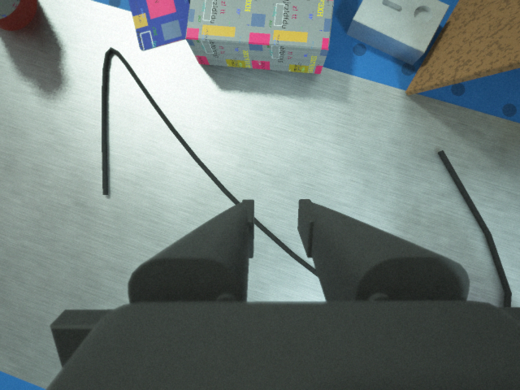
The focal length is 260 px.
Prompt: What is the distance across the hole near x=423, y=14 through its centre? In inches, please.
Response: 0.6

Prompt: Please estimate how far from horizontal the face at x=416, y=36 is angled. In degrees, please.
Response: 0

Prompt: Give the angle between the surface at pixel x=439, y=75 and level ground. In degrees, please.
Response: 67

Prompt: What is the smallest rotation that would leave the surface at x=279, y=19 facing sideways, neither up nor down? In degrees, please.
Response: 90

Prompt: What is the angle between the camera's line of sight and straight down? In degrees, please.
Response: 4

